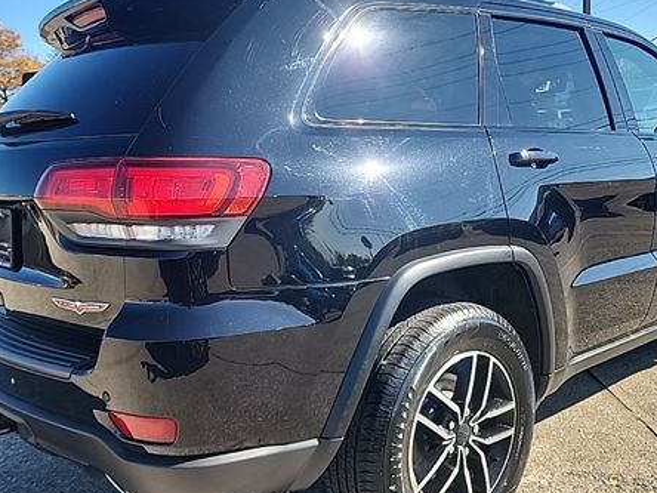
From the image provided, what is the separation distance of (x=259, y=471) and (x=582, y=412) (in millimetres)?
2043

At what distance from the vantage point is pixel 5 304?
2.27 m

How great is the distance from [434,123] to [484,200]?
299 millimetres

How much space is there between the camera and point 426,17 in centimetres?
237

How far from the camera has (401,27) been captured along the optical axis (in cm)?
229

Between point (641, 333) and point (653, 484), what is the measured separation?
0.77 meters

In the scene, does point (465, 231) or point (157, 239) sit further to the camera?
point (465, 231)

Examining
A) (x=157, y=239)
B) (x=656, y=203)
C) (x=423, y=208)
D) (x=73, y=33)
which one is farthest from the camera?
(x=656, y=203)

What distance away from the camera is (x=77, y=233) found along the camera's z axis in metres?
1.87

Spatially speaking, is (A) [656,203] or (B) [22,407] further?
(A) [656,203]

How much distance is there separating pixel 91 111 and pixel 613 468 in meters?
2.34

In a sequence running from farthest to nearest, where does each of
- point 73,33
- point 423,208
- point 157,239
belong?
point 73,33 > point 423,208 > point 157,239

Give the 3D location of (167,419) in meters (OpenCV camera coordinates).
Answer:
(-0.40, 0.43, 1.78)

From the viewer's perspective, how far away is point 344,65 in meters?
2.10

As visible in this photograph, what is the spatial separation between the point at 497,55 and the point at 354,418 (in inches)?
56.2

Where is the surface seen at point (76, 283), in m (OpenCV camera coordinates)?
(-0.66, 0.10, 1.90)

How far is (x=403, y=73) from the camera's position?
225 centimetres

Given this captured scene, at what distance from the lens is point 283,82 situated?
1.96 metres

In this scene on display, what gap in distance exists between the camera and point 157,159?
1.78 metres

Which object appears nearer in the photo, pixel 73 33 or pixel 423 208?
pixel 423 208

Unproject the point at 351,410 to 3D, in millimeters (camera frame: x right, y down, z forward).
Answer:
(66, 468, 1991)

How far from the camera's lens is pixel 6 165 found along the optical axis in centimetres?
218

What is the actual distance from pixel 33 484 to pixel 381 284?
1.84 metres
